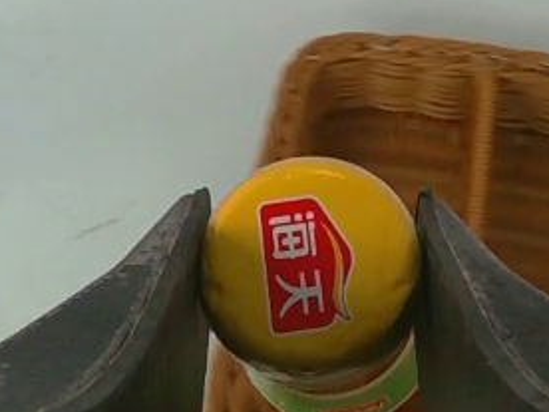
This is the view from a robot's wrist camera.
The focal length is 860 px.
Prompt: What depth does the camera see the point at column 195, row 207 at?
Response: The camera is 132 millimetres from the point at column 195, row 207.

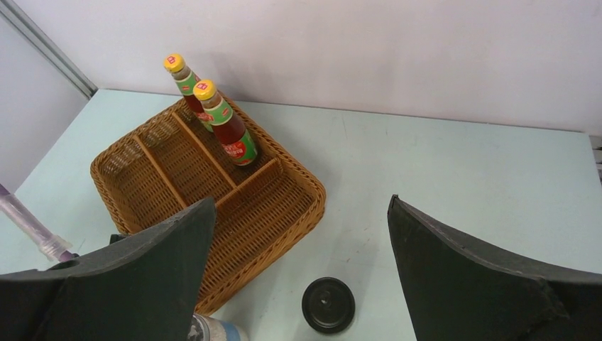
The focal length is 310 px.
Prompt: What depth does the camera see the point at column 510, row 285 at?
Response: The camera is 64 millimetres from the point at column 510, row 285.

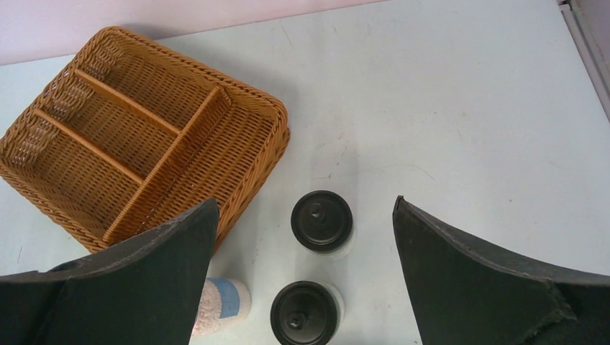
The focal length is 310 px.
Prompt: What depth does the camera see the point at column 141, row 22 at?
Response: The camera is 560 millimetres from the point at column 141, row 22.

